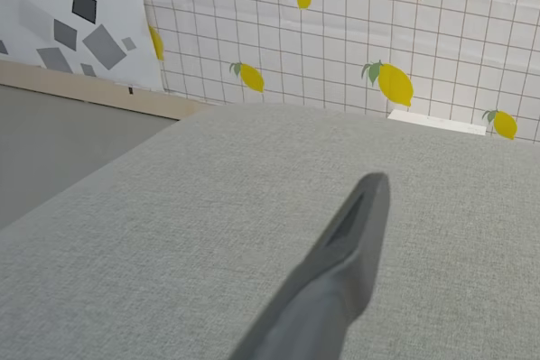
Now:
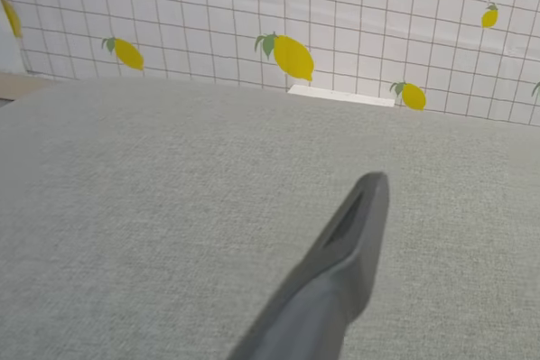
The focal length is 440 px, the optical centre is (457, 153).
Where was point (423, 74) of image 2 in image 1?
[516, 103]
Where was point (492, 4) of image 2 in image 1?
out of view
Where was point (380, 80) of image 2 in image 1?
[474, 108]
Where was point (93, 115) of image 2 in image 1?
[253, 138]
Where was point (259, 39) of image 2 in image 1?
[366, 67]
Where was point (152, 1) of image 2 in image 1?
[275, 31]
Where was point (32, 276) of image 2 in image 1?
[228, 281]
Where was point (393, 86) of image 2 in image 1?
[485, 113]
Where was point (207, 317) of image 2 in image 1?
[377, 329]
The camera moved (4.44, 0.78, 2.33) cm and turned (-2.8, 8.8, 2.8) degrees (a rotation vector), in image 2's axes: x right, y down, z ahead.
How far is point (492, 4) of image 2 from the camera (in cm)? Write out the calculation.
In image 1: out of view, so can't triangulate
Estimated depth ≈ 85.6 cm
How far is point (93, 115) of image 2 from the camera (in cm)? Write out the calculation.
In image 1: (253, 138)
Lens distortion: too large to triangulate
Estimated depth ≈ 34.5 cm
